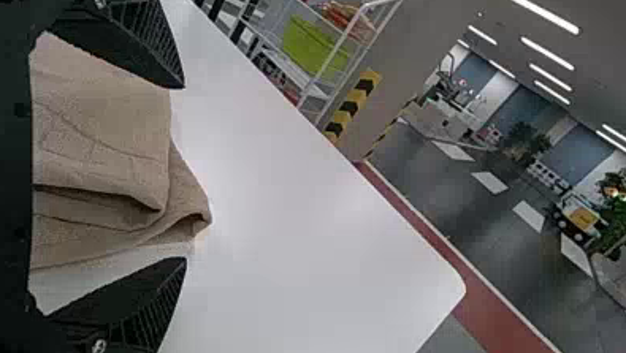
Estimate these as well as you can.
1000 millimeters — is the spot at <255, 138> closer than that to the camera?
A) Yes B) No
A
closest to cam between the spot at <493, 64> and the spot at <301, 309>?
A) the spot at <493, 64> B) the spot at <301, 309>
B
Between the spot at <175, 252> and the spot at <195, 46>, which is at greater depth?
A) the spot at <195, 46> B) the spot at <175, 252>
A
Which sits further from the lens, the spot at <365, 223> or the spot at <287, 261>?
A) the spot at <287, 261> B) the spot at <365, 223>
B
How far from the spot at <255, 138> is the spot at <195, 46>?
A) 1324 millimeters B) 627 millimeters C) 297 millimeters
C
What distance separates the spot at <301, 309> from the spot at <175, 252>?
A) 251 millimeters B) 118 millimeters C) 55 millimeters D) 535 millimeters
B
